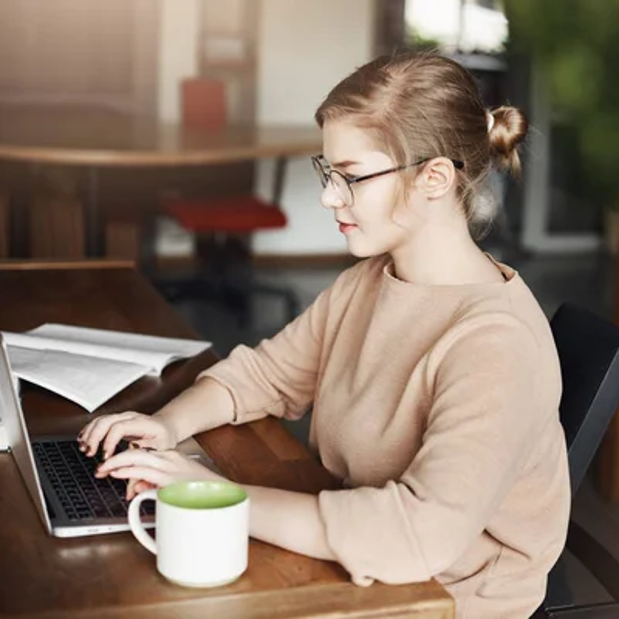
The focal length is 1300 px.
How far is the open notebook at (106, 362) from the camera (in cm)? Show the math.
Edge pixels: (2, 332), (199, 354)
Actual size ≈ 26.2 cm
Size in the image = √((199 − 2)² + (354 − 332)²) = 198 px
Depth = focal length × actual size / size in the image = 1300 × 26.2 / 198 = 172.0 cm
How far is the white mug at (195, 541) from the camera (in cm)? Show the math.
Edge pixels: (128, 523), (248, 523)
Actual size ≈ 9.7 cm
Size in the image = 248 − 128 = 120 px
Depth = focal length × actual size / size in the image = 1300 × 9.7 / 120 = 105.1 cm
